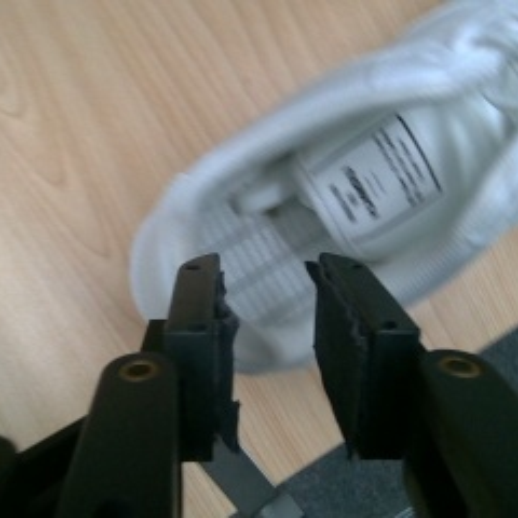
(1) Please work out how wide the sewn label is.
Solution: 0.043 meters
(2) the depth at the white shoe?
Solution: 0.180 meters
